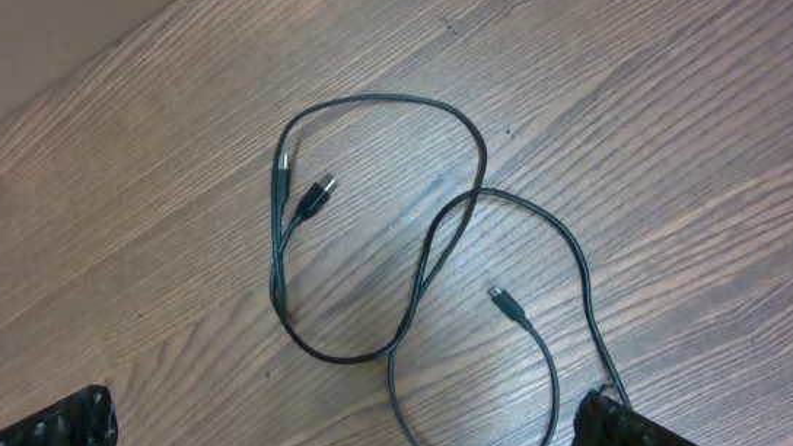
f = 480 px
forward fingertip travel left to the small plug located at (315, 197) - 28.4 cm
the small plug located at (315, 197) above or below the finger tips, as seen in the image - Above
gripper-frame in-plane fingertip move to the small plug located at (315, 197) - Left: 2.8 cm, down: 5.8 cm
